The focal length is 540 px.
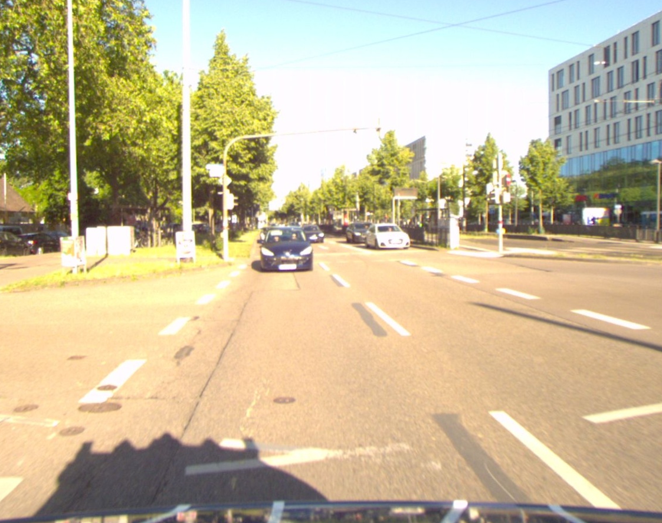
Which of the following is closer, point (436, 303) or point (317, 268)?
point (436, 303)

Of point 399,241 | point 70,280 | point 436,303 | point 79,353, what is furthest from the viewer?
point 399,241

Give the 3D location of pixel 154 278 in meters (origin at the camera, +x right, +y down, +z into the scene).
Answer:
(-5.59, 0.52, 16.40)

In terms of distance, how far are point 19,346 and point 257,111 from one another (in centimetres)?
2355

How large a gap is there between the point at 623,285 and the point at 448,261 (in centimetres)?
789

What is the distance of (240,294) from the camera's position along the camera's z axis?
13126 millimetres

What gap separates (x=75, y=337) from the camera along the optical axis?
26.6 ft

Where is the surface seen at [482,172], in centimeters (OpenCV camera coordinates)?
(1415, -854, 5258)

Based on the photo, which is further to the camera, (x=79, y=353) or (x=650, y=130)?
(x=650, y=130)

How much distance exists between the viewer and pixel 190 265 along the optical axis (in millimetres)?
18826

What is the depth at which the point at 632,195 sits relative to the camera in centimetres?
7046

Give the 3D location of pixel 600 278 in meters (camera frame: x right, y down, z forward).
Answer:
(6.83, 0.40, 14.67)

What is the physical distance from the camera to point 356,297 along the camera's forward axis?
38.6 feet

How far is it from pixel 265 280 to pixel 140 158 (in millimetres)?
15000

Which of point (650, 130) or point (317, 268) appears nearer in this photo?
point (317, 268)

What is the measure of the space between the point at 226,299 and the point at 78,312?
10.4 feet

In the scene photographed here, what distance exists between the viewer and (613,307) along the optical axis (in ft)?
33.7

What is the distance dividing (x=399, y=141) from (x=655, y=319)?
32.1m

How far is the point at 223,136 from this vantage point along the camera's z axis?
86.0 feet

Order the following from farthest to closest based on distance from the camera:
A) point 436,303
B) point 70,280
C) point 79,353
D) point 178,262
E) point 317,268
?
point 178,262 → point 317,268 → point 70,280 → point 436,303 → point 79,353

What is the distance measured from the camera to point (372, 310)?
1015 centimetres

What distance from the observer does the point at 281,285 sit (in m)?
14.3

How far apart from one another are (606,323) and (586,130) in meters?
79.7
